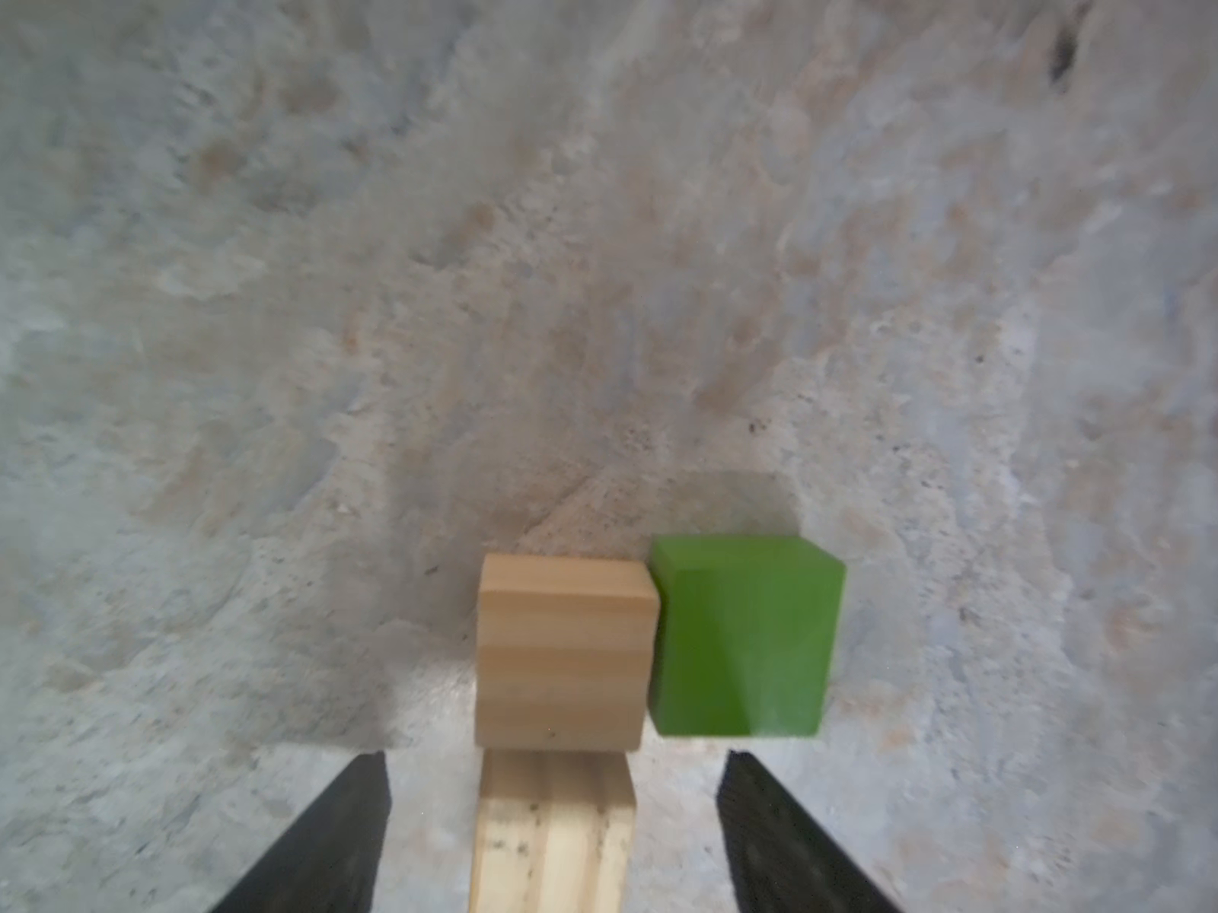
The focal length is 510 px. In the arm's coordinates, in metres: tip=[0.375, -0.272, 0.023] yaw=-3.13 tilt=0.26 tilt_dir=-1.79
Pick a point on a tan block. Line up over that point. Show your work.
Tan block: at (556, 800)
Spot straight below the gripper: (549, 781)
Error right in the image ≈ 0.002 m
Error up in the image ≈ -0.003 m
Image right, in the arm's axes = (cos(yaw), sin(yaw)) = (cos(-3.13), sin(-3.13)) = (-1.000, -0.012)
Image up, in the arm's axes = (-sin(yaw), cos(yaw)) = (0.012, -1.000)
Move = error right × image right + error up × image up = 0.002 × (-1.000, -0.012) + (-0.003) × (0.012, -1.000) = (-0.002, 0.003) m
Goal = tip + move = (0.375, -0.272) + (-0.002, 0.003) = (0.373, -0.269) m
Distance to move = √((-0.002)² + 0.003²) = 0.004 m
Already lined up (within 0.02 m)? 0.004 < 0.02, so yes
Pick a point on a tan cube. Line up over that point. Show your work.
Tan cube: at (565, 613)
Spot straight below the gripper: (549, 781)
Error right in the image ≈ 0.003 m
Error up in the image ≈ 0.033 m
Image right, in the arm's axes = (cos(yaw), sin(yaw)) = (cos(-3.13), sin(-3.13)) = (-1.000, -0.012)
Image up, in the arm's axes = (-sin(yaw), cos(yaw)) = (0.012, -1.000)
Move = error right × image right + error up × image up = 0.003 × (-1.000, -0.012) + 0.033 × (0.012, -1.000) = (-0.003, -0.033) m
Goal = tip + move = (0.375, -0.272) + (-0.003, -0.033) = (0.372, -0.305) m
Distance to move = √((-0.003)² + (-0.033)²) = 0.033 m
Already lined up (within 0.02 m)? 0.033 ≥ 0.02, so no
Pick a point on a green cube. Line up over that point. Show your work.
Green cube: at (748, 591)
Spot straight below the gripper: (549, 781)
Error right in the image ≈ 0.033 m
Error up in the image ≈ 0.036 m
Image right, in the arm's axes = (cos(yaw), sin(yaw)) = (cos(-3.13), sin(-3.13)) = (-1.000, -0.012)
Image up, in the arm's axes = (-sin(yaw), cos(yaw)) = (0.012, -1.000)
Move = error right × image right + error up × image up = 0.033 × (-1.000, -0.012) + 0.036 × (0.012, -1.000) = (-0.033, -0.036) m
Goal = tip + move = (0.375, -0.272) + (-0.033, -0.036) = (0.342, -0.308) m
Distance to move = √((-0.033)² + (-0.036)²) = 0.049 m
Already lined up (within 0.02 m)? 0.049 ≥ 0.02, so no
